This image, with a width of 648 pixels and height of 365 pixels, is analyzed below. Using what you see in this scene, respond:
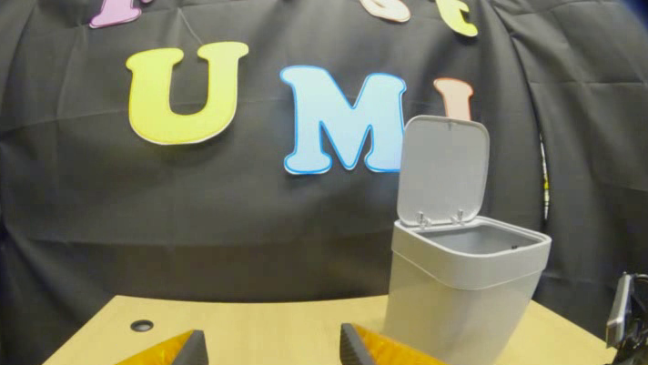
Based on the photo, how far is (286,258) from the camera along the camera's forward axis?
0.741 metres

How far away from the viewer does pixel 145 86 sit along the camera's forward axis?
645 millimetres

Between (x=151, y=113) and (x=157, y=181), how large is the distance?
213 millimetres

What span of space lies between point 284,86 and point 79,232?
76.1cm

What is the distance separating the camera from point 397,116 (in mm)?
786

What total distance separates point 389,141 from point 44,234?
1106 millimetres

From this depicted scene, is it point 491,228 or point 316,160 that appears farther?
point 316,160

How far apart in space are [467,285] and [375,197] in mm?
455

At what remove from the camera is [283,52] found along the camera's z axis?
728 mm

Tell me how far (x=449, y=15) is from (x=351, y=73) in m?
0.546

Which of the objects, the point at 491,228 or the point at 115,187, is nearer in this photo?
the point at 491,228

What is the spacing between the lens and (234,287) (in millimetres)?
718

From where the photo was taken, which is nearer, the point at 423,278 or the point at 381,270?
the point at 423,278

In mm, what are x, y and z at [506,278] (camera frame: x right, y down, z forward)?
(268, 140, 334)

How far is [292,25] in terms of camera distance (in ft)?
2.395

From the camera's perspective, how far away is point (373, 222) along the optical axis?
30.37 inches

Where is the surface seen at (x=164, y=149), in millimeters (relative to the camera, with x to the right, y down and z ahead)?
(-406, -105, 665)

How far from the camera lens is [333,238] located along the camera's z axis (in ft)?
2.487

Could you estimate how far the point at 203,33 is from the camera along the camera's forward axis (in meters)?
0.682

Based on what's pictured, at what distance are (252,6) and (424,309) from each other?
93.5 cm

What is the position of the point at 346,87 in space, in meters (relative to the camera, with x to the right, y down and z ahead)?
(0.070, -0.294, 0.765)
